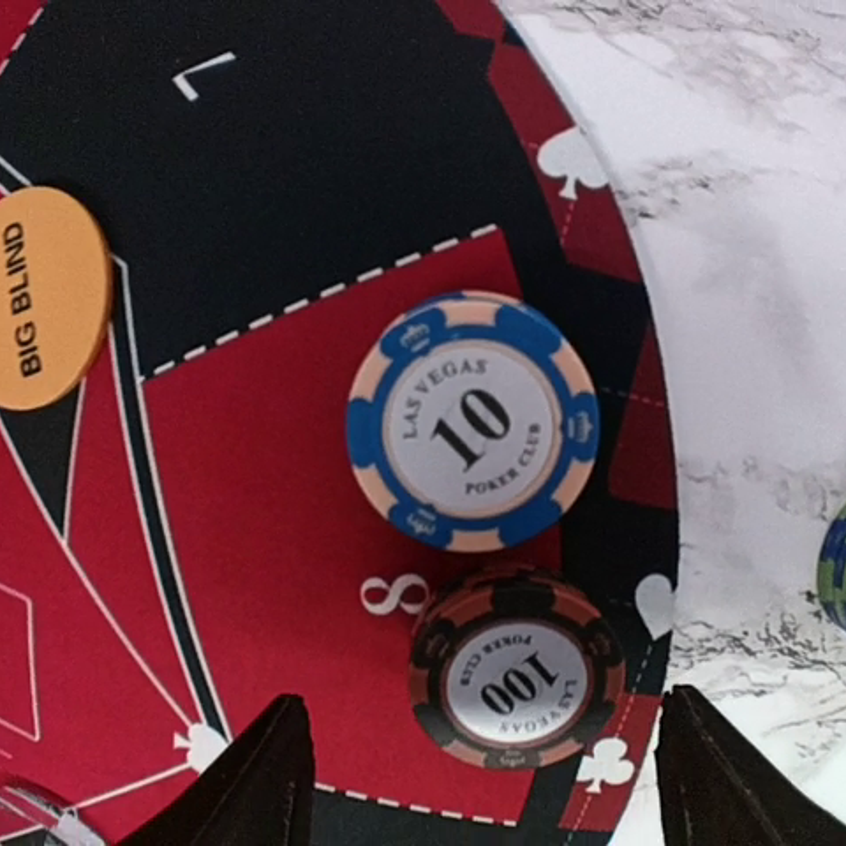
<question>After a 90-degree counterclockwise rotation of the image, is the blue-and-white chip @ (473, 418) positioned above or below the orange disc? Return JSON.</question>
<answer>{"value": "above"}</answer>
<question>To centre the orange disc in a zoomed-in view, which direction should the image itself be dragged, right or left? Return JSON.</question>
<answer>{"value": "right"}</answer>
